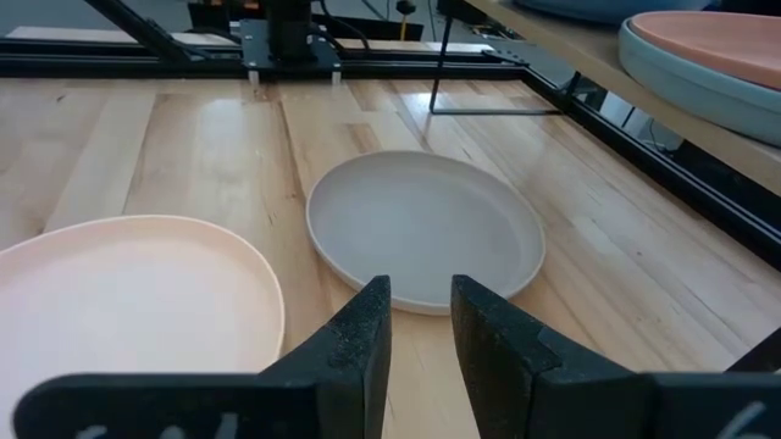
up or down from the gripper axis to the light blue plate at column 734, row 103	up
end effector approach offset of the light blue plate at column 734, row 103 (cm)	8
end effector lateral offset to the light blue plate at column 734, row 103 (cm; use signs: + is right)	+14
